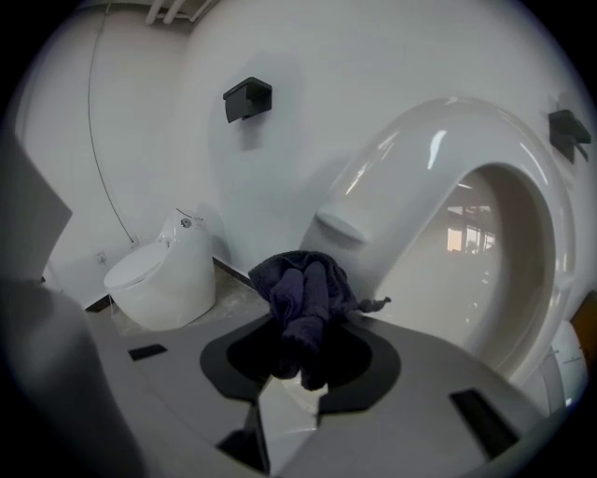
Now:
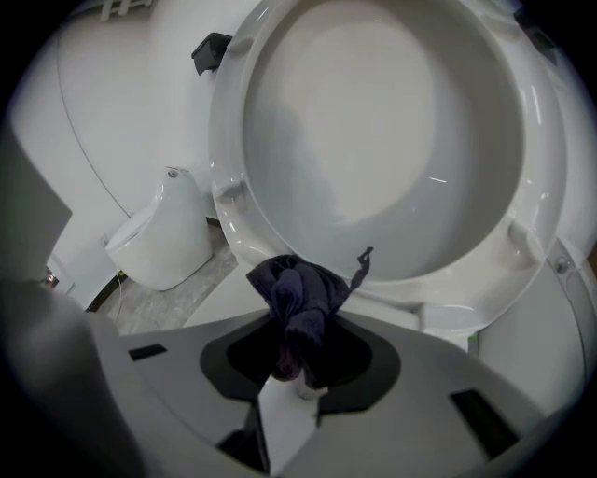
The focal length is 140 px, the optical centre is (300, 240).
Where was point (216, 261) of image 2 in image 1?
[219, 311]
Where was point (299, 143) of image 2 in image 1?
hidden
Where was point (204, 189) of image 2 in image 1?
[214, 232]
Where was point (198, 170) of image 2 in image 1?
[210, 212]
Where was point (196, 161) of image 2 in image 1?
[210, 203]
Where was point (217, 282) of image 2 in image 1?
hidden
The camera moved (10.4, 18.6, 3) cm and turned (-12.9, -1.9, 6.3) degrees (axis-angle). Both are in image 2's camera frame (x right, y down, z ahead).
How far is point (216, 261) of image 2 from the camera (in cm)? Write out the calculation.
Match in image 1: (219, 311)
Lens distortion: too large to triangulate
Depth by eye ~ 84.7 cm
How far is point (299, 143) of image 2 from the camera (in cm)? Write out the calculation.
Match in image 1: hidden, so can't triangulate
Depth by eye ~ 13.5 cm
